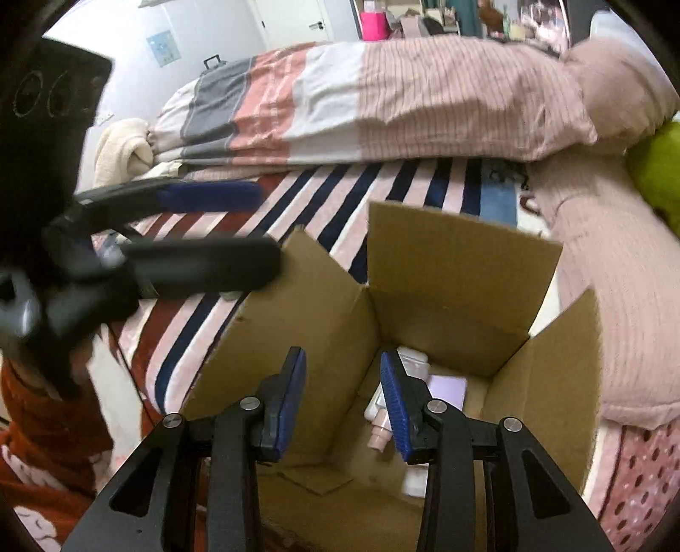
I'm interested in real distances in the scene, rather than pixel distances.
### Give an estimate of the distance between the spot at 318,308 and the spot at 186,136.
Just about 70.3 centimeters.

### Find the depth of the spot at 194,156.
About 56.9 centimeters.

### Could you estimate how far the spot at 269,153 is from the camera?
About 52.0 centimeters.

